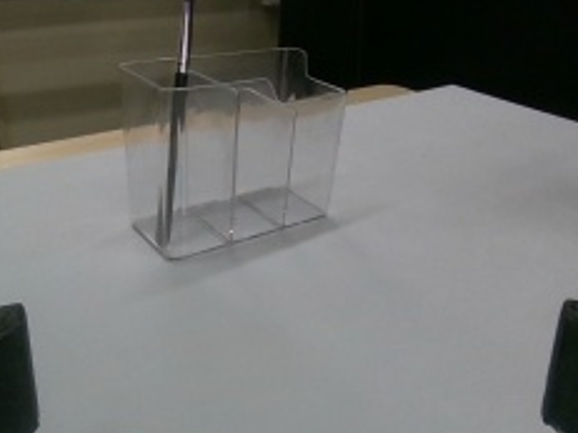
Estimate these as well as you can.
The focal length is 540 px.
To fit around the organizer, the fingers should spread 5.1 in.
